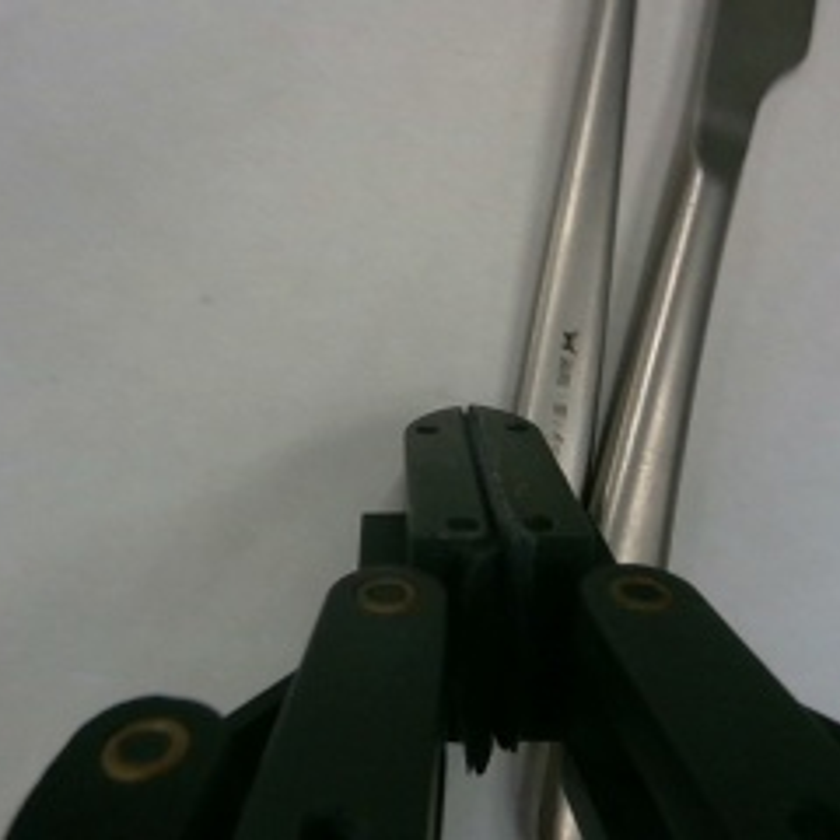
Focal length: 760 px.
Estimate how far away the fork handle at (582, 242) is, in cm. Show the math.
Physical size: about 1.1 cm
Opposite edges: (546, 238), (612, 247)
Size in pixels = sqrt((612 - 546)^2 + (247 - 238)^2) = 67 px
Depth = focal length * physical size / size in pixels = 760 * 1.1 / 67 = 12.5 cm
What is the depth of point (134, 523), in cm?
10.4
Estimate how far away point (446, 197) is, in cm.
11.8
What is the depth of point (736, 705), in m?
0.056
